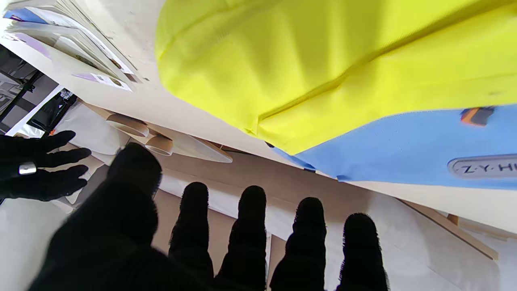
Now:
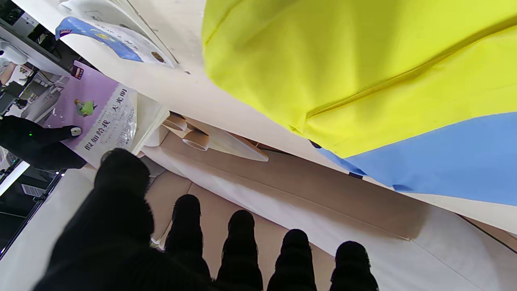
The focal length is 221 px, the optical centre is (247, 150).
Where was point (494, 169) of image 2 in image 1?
[404, 157]
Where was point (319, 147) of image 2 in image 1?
[272, 146]
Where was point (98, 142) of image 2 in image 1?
hidden
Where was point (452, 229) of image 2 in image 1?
[391, 210]
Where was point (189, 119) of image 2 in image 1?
[151, 125]
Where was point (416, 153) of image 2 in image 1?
[349, 147]
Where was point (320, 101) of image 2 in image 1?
[270, 105]
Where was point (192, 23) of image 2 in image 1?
[148, 33]
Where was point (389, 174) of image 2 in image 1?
[333, 166]
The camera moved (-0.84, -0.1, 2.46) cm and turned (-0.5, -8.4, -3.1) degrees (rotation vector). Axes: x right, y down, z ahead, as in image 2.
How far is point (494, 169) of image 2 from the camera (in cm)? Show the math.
Match in image 1: (404, 157)
Lens distortion: too large to triangulate
Depth ≈ 18.0 cm
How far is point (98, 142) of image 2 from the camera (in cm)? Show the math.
Match in image 1: hidden, so can't triangulate
Depth ≈ 40.7 cm
